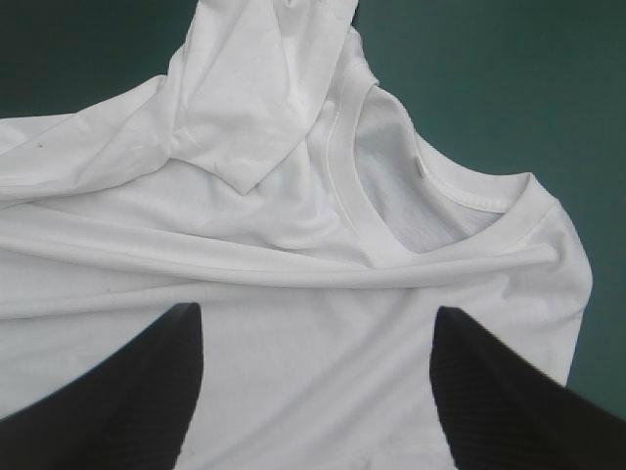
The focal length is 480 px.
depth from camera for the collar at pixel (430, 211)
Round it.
approximately 0.34 m
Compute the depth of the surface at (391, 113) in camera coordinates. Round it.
approximately 0.35 m
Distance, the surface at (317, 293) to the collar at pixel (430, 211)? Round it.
approximately 0.10 m
